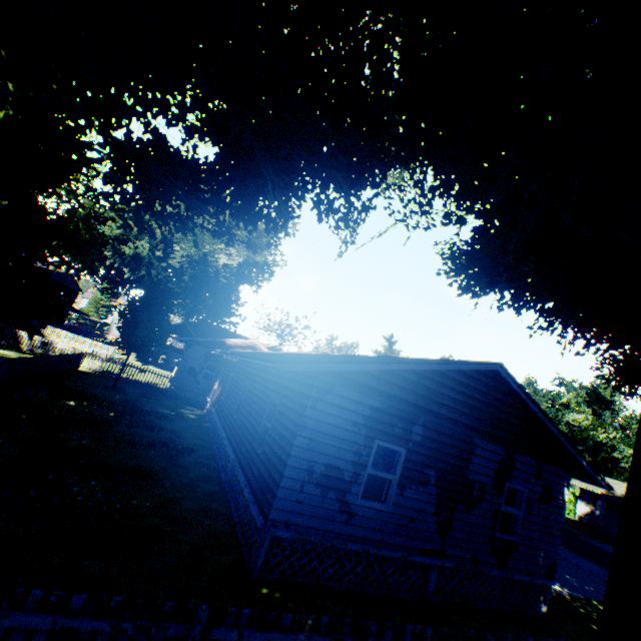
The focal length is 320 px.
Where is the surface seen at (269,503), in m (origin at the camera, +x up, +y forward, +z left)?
(-4.20, 7.37, 1.16)

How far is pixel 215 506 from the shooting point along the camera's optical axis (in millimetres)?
9680

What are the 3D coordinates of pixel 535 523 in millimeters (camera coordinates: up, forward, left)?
(-6516, 10297, -6902)

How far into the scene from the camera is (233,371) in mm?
19297

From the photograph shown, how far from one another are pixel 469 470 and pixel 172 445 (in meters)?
11.7

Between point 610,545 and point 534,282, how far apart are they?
115ft

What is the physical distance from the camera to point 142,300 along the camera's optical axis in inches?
771

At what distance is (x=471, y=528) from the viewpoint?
928cm

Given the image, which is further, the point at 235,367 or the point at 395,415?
the point at 235,367

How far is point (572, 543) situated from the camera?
80.2 ft

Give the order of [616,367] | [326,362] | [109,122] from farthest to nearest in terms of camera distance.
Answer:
1. [616,367]
2. [326,362]
3. [109,122]

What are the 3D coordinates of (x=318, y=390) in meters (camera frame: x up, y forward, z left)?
(-1.69, 7.79, 0.04)

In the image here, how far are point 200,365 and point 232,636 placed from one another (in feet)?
82.2

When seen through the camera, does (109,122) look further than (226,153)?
No

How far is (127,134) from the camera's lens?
4.45 meters

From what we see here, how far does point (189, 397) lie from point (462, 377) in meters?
25.8

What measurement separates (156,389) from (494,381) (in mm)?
24740

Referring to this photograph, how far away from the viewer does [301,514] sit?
7.40m

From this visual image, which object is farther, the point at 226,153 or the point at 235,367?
the point at 235,367

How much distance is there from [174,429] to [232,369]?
4.73 metres

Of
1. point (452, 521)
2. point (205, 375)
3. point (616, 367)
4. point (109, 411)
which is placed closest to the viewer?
point (452, 521)

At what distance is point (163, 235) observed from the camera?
5266 millimetres

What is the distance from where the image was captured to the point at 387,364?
25.8 feet
